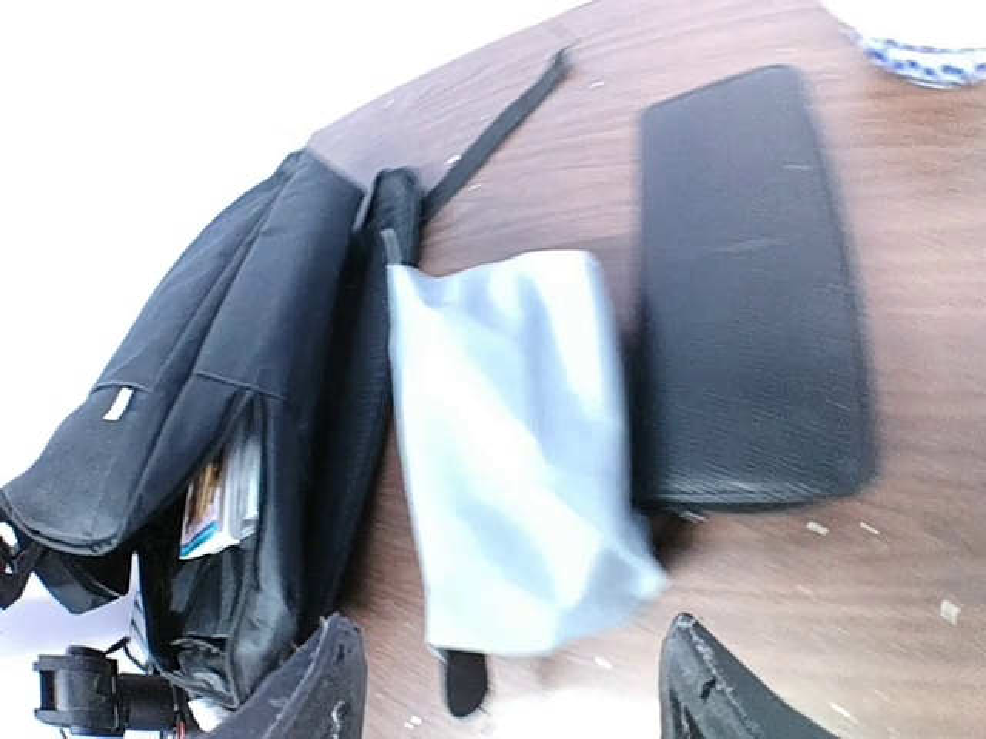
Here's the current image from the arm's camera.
Operator: Is the pixel column number of the flat black case at (x=751, y=294) higher than that of the image's centre column?
Robot: Yes
Operator: Looking at a transparency of this image from the side where it reads correctly, is the flat black case at (x=751, y=294) to the right or left?
Robot: Right
